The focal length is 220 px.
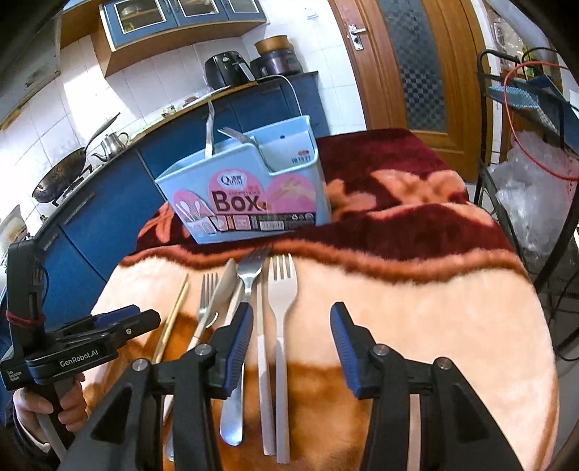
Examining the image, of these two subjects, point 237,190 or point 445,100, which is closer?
point 237,190

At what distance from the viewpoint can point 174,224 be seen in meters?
0.360

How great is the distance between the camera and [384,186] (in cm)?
25.3

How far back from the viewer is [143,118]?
881 mm

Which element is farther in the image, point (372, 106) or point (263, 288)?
point (372, 106)

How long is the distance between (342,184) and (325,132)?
1.367m

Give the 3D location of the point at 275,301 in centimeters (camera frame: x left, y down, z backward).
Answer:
(1.2, 4.1, -17.8)

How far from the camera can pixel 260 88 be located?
0.894m

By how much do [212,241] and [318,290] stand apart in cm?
16.5

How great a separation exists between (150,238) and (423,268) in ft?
1.434

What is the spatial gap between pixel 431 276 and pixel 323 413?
0.126 metres

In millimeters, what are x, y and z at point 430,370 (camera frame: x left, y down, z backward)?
(-55, 47, -65)

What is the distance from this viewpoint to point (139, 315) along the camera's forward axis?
159 mm

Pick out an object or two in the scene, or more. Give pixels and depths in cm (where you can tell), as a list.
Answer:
- white fork [282,290]: 18.5 cm
- light blue utensil box [250,195]: 21.8 cm
- wooden door [405,65]

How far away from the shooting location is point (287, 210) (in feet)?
0.748

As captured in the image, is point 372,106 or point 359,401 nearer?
point 359,401

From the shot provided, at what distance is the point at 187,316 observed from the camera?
0.196m

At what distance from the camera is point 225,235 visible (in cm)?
26.2
